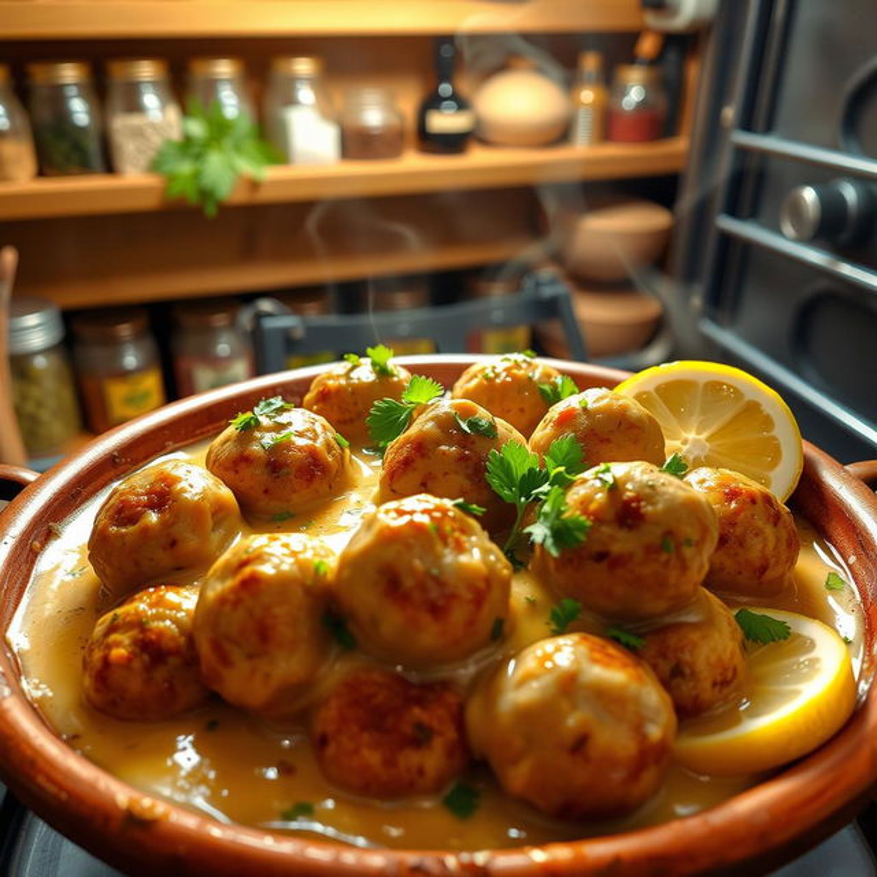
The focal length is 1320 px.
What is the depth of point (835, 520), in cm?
34.3
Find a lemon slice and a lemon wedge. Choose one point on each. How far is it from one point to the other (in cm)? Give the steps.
Lemon slice: pixel (722, 421), depth ≈ 35.5 cm
Lemon wedge: pixel (776, 703), depth ≈ 29.5 cm
Gap across the image ≈ 6.4 cm
Depth gap = 35.5 - 29.5 = 6.0 cm
Straight-line distance = √(gap across the image² + depth gap²) = √(6.4² + 6.0²) = 8.8 cm
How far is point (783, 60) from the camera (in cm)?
49.7
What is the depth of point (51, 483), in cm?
34.8
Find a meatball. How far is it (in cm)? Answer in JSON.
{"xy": [573, 726], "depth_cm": 27.6}
